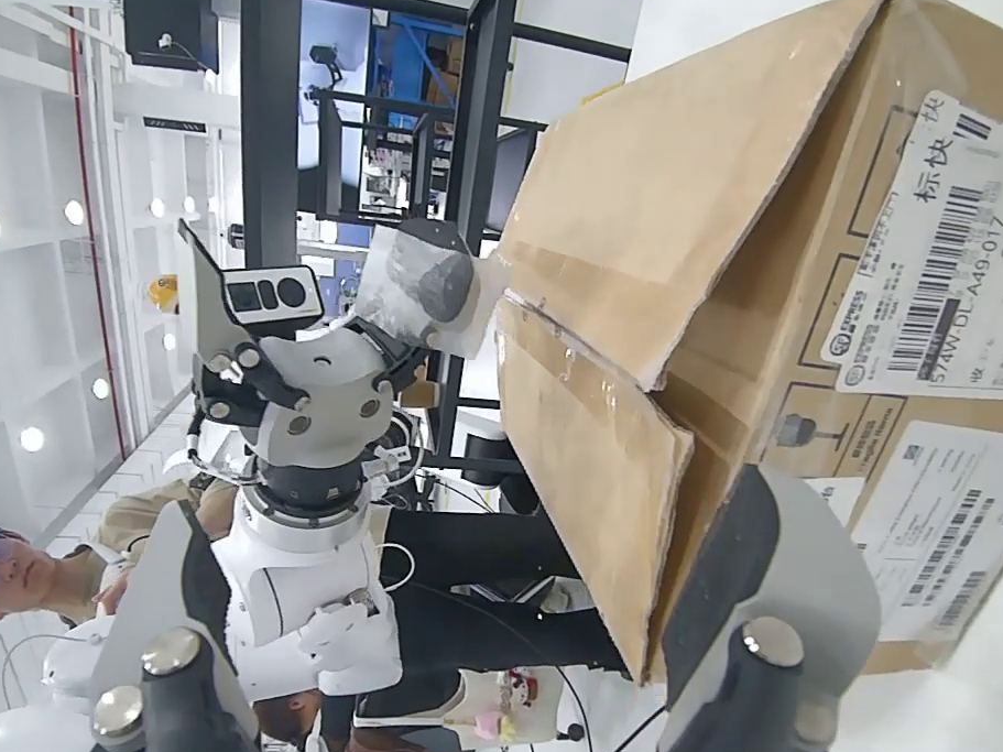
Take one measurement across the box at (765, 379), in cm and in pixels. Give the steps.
Actual size ≈ 23.6 cm
Opposite edges: (622, 650), (961, 9)
Size in the image = √((961 - 622)² + (650 - 9)²) = 725 px
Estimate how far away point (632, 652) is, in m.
0.22
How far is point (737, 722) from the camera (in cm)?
6.6
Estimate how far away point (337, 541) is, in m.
0.31
